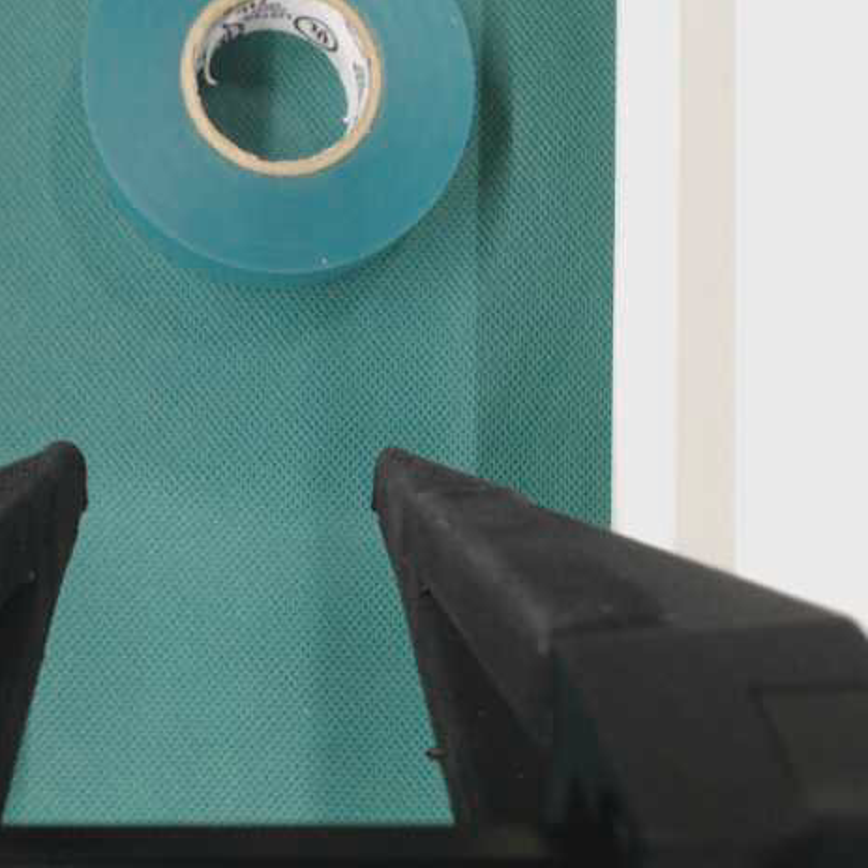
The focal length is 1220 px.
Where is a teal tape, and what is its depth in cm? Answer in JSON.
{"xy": [244, 225], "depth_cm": 21.9}
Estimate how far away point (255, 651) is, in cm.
23.3
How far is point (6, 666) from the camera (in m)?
0.127
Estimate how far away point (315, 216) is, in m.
0.220
